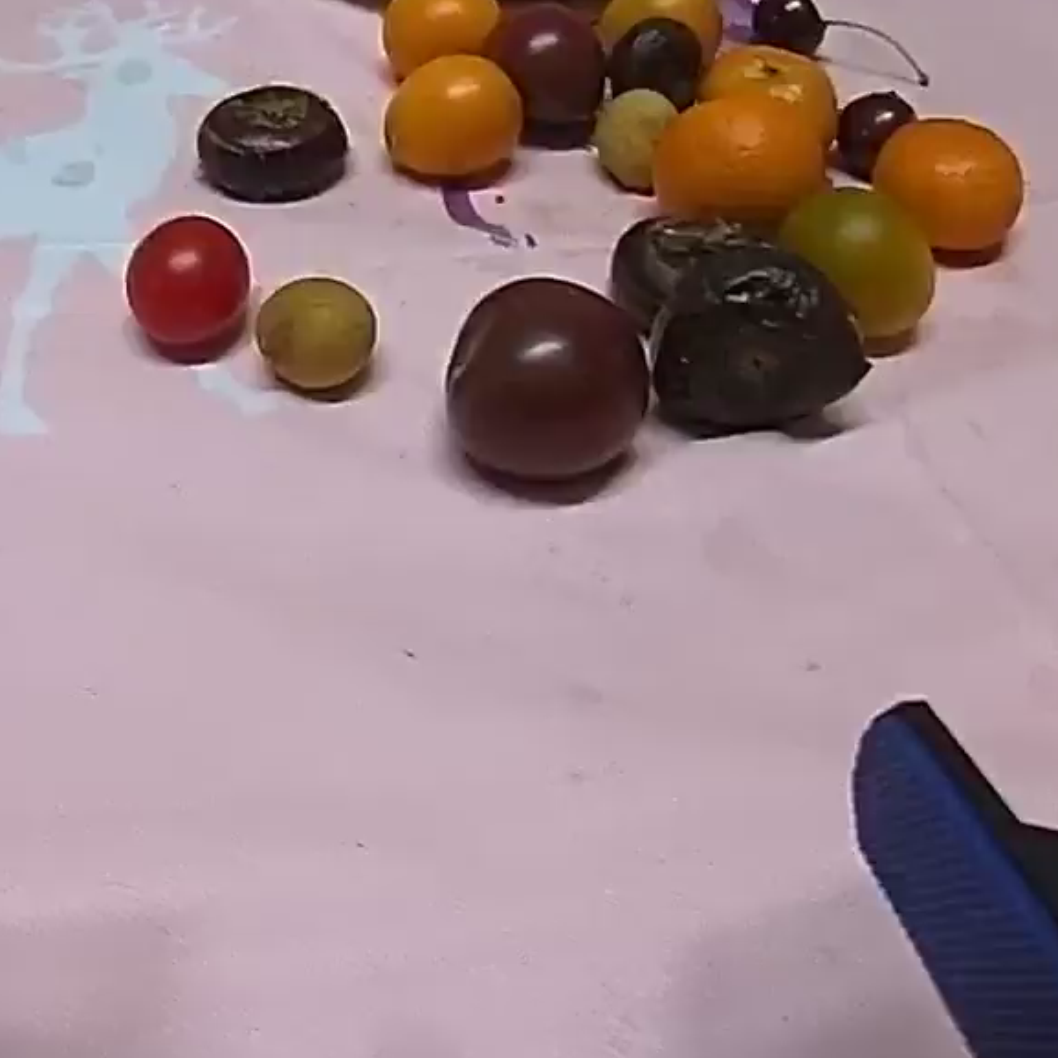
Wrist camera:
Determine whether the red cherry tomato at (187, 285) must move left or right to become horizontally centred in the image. right
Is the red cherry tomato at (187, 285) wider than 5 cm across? no
